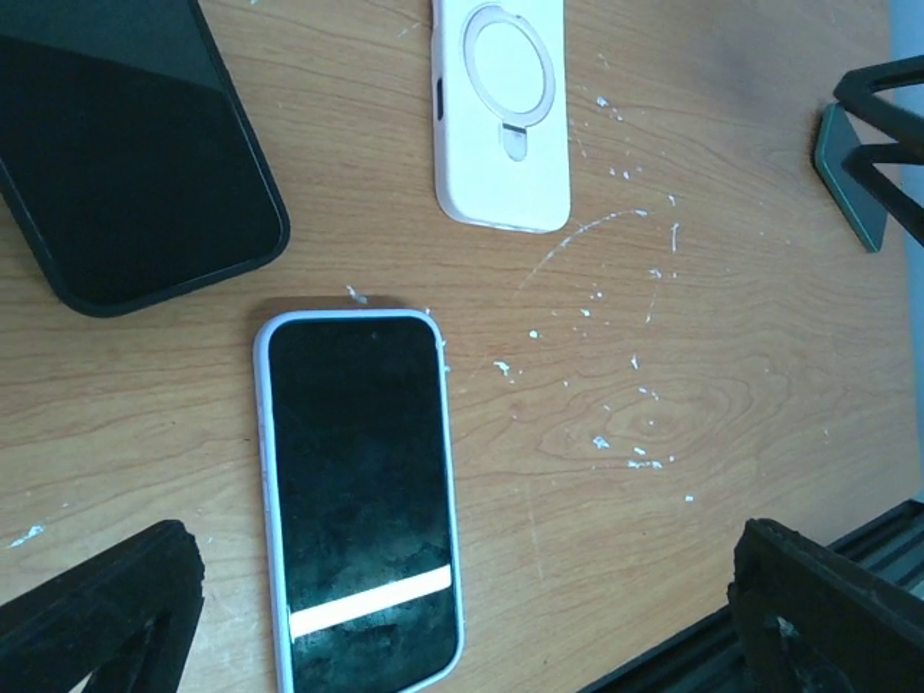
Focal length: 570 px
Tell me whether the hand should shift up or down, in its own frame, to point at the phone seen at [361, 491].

down

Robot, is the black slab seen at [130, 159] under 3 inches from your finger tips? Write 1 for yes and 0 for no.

0

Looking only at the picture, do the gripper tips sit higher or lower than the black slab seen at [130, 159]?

lower

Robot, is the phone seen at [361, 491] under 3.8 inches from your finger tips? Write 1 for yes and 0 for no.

0

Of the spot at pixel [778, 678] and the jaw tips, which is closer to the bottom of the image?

the spot at pixel [778, 678]

